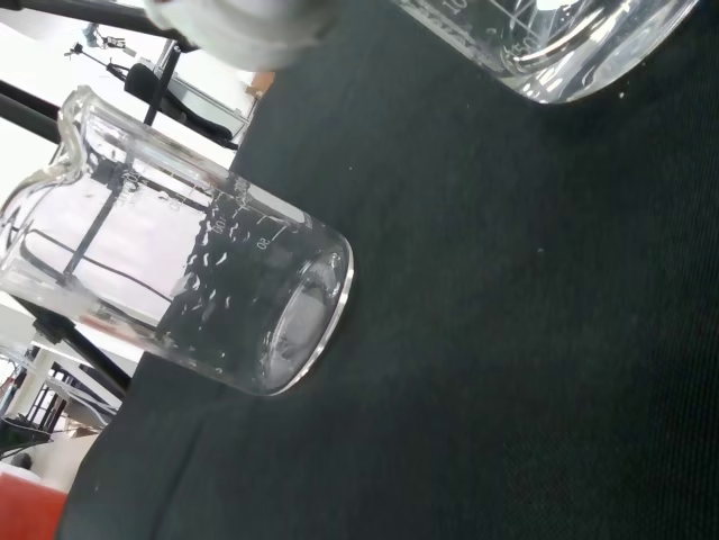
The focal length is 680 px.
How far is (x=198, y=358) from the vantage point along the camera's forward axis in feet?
0.696

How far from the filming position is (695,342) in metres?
0.099

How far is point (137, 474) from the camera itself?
1.123 ft

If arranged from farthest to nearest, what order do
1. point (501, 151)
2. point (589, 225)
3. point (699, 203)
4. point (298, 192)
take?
1. point (298, 192)
2. point (501, 151)
3. point (589, 225)
4. point (699, 203)

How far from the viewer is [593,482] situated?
103mm

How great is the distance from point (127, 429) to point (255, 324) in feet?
0.812

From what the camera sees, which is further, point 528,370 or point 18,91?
point 18,91

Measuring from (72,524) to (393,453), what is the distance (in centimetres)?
33.7

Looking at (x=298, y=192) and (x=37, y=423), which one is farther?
(x=37, y=423)

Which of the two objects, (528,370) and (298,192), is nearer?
(528,370)

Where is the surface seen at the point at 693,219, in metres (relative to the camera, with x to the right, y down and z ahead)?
(0.053, -0.008, 0.111)

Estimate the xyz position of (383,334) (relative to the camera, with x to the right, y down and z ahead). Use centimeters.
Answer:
(0.6, 1.7, 18.5)

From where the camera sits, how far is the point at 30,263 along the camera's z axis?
183 millimetres

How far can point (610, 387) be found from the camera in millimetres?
109

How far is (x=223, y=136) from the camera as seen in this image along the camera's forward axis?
3556 millimetres

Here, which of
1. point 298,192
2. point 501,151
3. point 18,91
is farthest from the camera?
point 18,91

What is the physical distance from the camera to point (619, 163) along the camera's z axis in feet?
0.439

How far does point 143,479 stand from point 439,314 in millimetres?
220

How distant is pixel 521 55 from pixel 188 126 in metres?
3.414

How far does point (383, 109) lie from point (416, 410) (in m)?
0.163

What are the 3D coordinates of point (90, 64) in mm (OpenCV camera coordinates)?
(-1512, -1147, 3853)

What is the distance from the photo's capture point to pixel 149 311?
7.88 inches

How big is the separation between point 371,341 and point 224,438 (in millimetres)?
96
